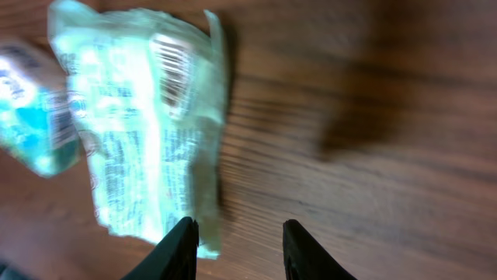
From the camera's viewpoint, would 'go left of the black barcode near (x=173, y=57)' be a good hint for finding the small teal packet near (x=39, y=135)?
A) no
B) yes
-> B) yes
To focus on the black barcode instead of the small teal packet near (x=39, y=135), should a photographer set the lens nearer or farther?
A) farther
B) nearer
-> B) nearer
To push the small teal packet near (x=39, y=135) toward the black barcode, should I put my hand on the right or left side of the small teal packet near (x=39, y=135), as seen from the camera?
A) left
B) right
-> A) left
